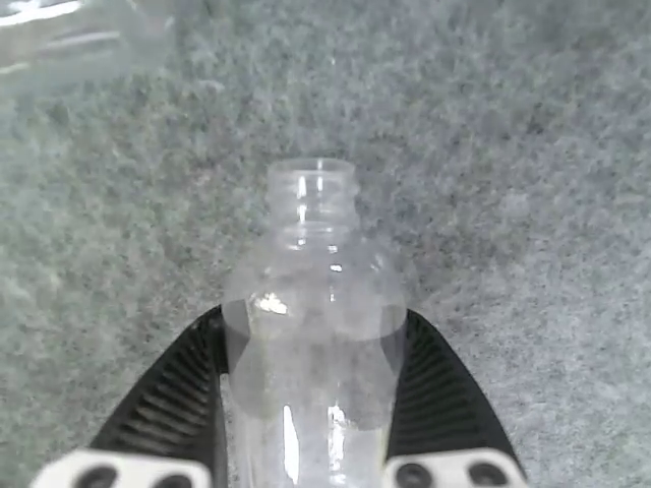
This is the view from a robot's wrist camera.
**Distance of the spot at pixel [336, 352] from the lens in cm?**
11.7 centimetres.

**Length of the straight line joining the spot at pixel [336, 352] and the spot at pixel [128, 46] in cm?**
9.0 centimetres.

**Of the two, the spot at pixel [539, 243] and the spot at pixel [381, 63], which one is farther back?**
The spot at pixel [539, 243].

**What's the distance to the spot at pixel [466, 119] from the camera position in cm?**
12.1 centimetres.

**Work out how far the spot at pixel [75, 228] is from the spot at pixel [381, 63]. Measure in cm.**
9.2 centimetres.

